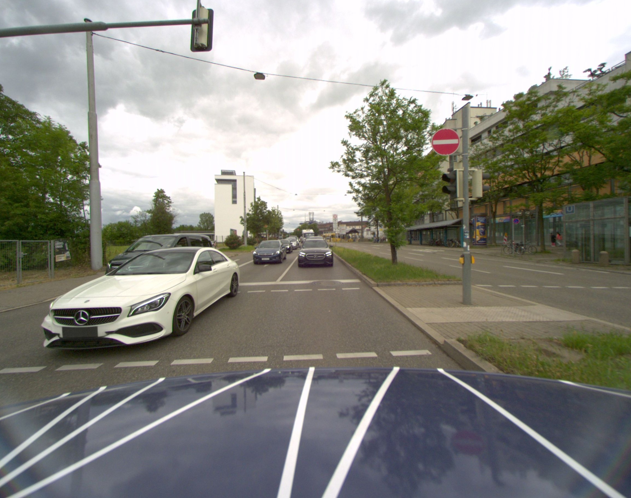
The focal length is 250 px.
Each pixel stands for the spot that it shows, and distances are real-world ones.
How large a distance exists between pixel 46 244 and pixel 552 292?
1901 centimetres

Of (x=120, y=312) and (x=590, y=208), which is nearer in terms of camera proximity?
(x=120, y=312)

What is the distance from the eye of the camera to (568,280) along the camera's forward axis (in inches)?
394

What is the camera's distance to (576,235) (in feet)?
51.0

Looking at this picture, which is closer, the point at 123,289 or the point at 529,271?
the point at 123,289

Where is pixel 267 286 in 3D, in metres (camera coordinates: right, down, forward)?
(-1.67, 1.31, 8.74)

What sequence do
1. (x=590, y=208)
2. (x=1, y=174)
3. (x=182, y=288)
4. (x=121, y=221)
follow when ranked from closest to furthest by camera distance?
(x=182, y=288)
(x=1, y=174)
(x=590, y=208)
(x=121, y=221)

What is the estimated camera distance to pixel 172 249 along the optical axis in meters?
8.89

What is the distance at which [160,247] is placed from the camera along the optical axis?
32.2ft

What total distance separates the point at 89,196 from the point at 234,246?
62.1 feet

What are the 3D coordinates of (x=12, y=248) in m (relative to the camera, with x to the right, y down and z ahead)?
(-12.44, -0.02, 10.08)

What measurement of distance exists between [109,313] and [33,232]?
1187 centimetres

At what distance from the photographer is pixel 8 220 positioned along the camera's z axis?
10.4 meters

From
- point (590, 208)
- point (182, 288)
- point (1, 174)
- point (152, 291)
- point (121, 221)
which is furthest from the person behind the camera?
point (121, 221)

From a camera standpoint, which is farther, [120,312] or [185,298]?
[185,298]

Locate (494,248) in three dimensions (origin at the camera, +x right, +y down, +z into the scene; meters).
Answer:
(20.75, -0.14, 29.28)

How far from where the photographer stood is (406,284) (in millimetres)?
7681

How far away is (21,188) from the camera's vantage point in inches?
406

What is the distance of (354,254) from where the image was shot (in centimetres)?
1765

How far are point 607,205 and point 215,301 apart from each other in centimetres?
2169

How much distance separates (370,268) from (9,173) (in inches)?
599

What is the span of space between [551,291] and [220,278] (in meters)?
9.49

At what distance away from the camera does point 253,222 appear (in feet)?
142
